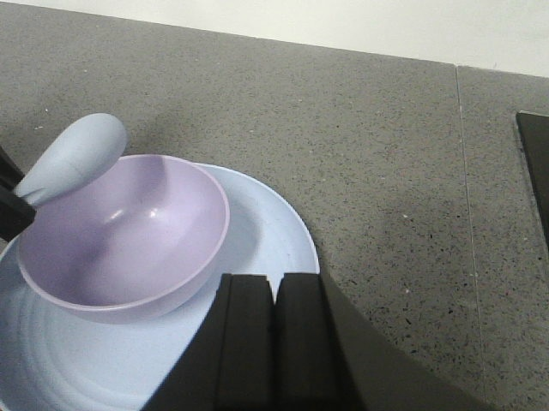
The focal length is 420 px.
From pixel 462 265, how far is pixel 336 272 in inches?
4.03

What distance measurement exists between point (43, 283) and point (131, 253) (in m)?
0.072

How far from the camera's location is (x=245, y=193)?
1.181 ft

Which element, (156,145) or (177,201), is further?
(156,145)

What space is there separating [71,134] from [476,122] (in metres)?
0.414

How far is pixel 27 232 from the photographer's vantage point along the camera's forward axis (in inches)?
10.86

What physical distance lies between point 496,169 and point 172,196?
313 mm

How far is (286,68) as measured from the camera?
55.0cm

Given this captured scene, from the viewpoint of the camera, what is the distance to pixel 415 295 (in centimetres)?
32.1

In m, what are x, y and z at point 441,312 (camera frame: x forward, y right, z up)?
(0.312, 0.122, -0.088)

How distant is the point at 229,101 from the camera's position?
0.496m

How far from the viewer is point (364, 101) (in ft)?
1.650

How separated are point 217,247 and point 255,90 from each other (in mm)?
291

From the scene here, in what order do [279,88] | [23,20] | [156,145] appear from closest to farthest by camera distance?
[156,145] → [279,88] → [23,20]

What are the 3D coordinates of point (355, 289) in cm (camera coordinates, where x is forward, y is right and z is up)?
(32.3, 6.2, -7.5)

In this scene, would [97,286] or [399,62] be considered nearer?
[97,286]

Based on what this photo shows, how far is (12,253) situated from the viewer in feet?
0.998

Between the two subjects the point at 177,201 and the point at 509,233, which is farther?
the point at 509,233

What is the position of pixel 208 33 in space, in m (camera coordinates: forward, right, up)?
(0.614, -0.094, 0.227)

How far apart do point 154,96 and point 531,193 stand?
1.338 ft

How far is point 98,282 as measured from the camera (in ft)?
0.999

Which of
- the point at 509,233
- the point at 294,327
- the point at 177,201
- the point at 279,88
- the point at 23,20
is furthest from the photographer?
the point at 23,20

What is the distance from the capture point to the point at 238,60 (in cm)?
56.3
